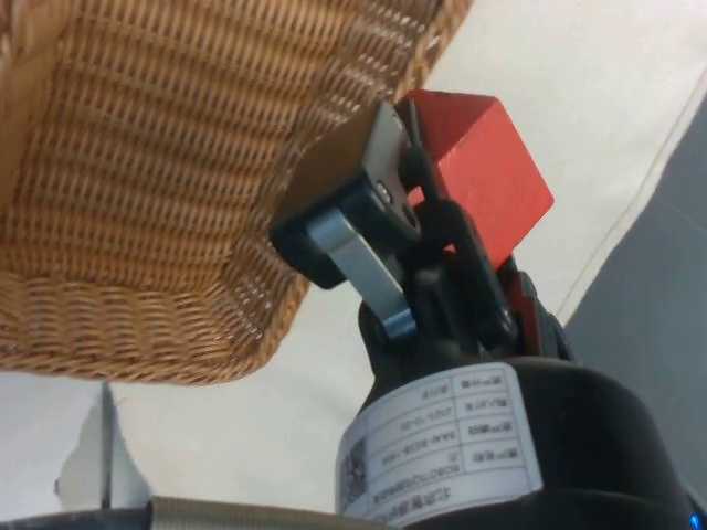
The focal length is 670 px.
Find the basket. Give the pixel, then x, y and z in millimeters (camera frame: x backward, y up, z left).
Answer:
(166, 166), at (-370, 61, 104)

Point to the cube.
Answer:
(485, 177)

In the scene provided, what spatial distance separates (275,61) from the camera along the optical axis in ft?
1.165

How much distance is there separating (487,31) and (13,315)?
1.040 feet

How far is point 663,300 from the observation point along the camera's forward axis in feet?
4.148

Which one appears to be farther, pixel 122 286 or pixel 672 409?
pixel 672 409

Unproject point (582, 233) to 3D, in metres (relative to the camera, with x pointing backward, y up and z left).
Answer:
(-0.570, 0.037, -0.191)

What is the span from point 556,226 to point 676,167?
805 mm

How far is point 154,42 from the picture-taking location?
32.5 centimetres

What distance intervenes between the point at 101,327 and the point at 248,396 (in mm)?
171

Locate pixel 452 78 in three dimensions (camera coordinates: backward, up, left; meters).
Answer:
(-0.423, 0.124, -0.061)

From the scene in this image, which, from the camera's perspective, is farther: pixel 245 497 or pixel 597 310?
pixel 597 310

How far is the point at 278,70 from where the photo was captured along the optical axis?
0.359m

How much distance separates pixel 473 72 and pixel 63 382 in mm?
336

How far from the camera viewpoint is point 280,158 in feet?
1.289

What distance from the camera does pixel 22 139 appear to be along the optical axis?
0.327 meters

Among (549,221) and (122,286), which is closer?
(122,286)

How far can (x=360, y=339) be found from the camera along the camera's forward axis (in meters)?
0.544

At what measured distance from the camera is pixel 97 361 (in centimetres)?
37.5
